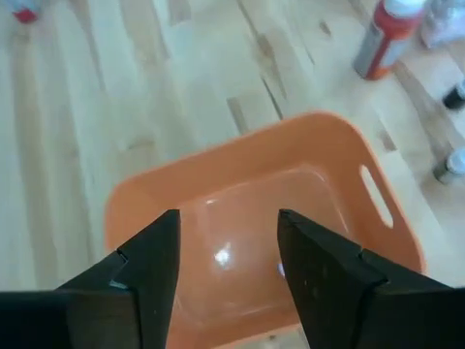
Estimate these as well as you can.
The TCP must translate sideways to align with the orange tray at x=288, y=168, by 2.6 inches right.
Ignoring sideways offset, the round cap at x=464, y=159 is ahead of the fingertips along the gripper's axis by 5.3 inches.
With respect to the gripper tips, the lateral displacement of the round cap at x=464, y=159 is 7.4 inches right.
Moving straight along its axis, the tool tip reaches the level of the orange tray after 7.3 inches.
